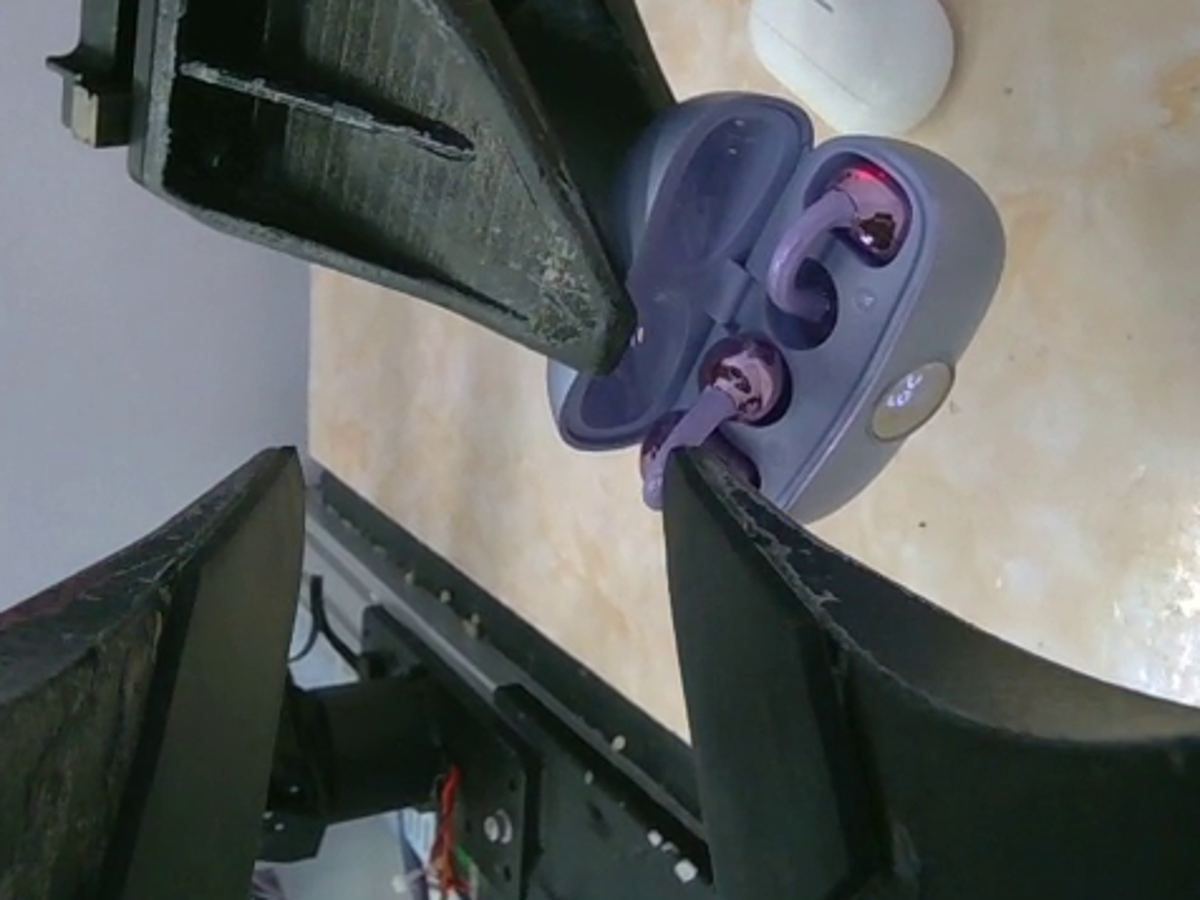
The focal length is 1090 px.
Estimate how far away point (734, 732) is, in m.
0.11
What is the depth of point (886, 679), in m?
0.07
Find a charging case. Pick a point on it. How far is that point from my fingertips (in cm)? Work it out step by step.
Where the fingertips would meet: at (483, 468), depth ≈ 14.9 cm
Charging case: at (729, 170), depth ≈ 15.7 cm
Forward = object depth - fingertip depth = 15.7 - 14.9 = 0.8 cm
Right of the fingertips ≈ 3.5 cm
Down from the fingertips ≈ -4.2 cm
Distance = √(forward² + right² + down²) = √(0.8² + 3.5² + (-4.2)²) = 5.5 cm
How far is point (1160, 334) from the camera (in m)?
0.22
